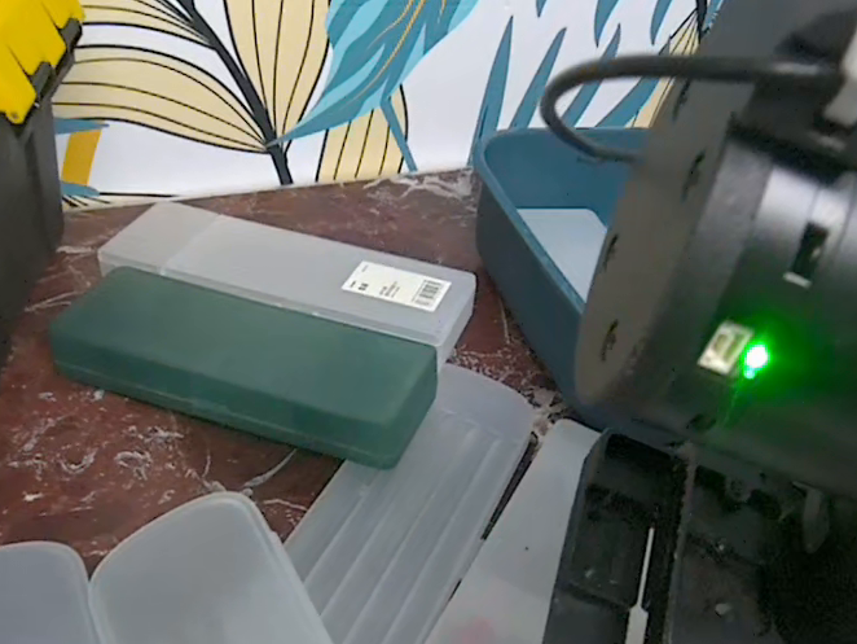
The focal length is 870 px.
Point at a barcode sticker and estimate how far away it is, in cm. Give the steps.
Pixel: (385, 283)
Endpoints: (351, 274), (443, 297)
Size in pixels = √((443 − 351)² + (297 − 274)²) = 95 px
Physical size ≈ 5.4 cm
Distance from the camera = focal length × physical size ÷ size in pixels = 870 × 5.4 ÷ 95 = 49.5 cm
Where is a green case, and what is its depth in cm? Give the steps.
Pixel: (264, 369)
Endpoints: (60, 316), (426, 412)
Size in pixels = √((426 − 60)² + (412 − 316)²) = 378 px
Physical size ≈ 19.8 cm
Distance from the camera = focal length × physical size ÷ size in pixels = 870 × 19.8 ÷ 378 = 45.6 cm
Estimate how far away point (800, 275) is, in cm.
11.4
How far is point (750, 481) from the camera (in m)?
0.224
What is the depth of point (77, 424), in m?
0.444
